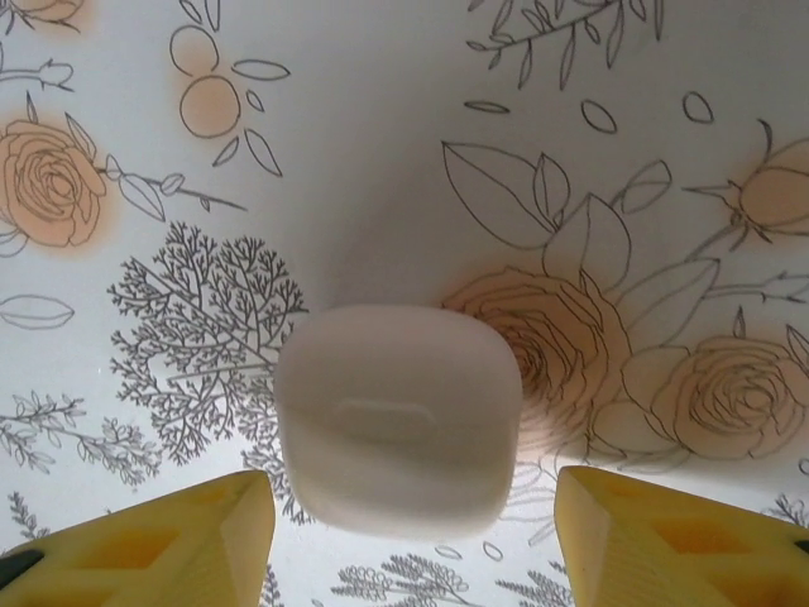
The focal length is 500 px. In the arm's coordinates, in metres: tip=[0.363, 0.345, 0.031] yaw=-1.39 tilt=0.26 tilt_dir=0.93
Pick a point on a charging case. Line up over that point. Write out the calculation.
Charging case: pixel (398, 410)
Where the gripper would land: (414, 491)
Offset right in the image: about -0.003 m
Offset up in the image: about 0.018 m
Image right, in the arm's axes = (cos(yaw), sin(yaw)) = (cos(-1.39), sin(-1.39)) = (0.180, -0.984)
Image up, in the arm's axes = (-sin(yaw), cos(yaw)) = (0.984, 0.180)
Move = offset right * image right + offset up * image up = -0.003 * (0.180, -0.984) + 0.018 * (0.984, 0.180) = (0.017, 0.006) m
Target = tip + move = (0.363, 0.345) + (0.017, 0.006) = (0.380, 0.351) m
Length of the move = sqrt(0.017^2 + 0.006^2) = 0.018 m
Already lined up (within 0.02 m)? 0.018 < 0.02, so yes
